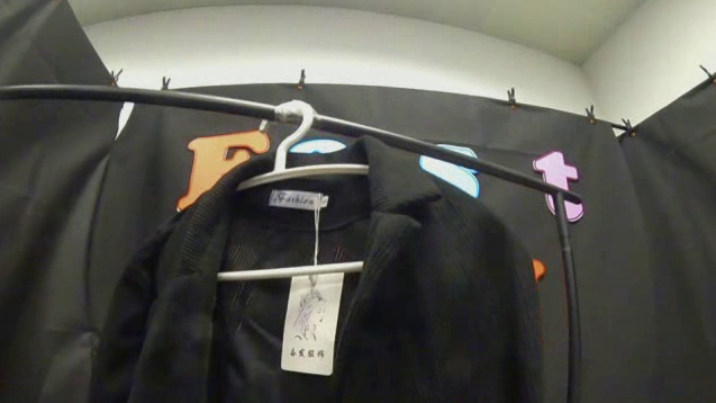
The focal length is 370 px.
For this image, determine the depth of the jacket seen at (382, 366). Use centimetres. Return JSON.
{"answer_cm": 20.2}
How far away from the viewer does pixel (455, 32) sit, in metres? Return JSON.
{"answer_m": 2.405}
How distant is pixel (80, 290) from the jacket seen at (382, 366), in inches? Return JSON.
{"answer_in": 43.7}
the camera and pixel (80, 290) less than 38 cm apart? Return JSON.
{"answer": false}
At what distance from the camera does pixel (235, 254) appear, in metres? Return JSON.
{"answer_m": 0.309}
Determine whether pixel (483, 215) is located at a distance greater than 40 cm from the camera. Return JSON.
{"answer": false}
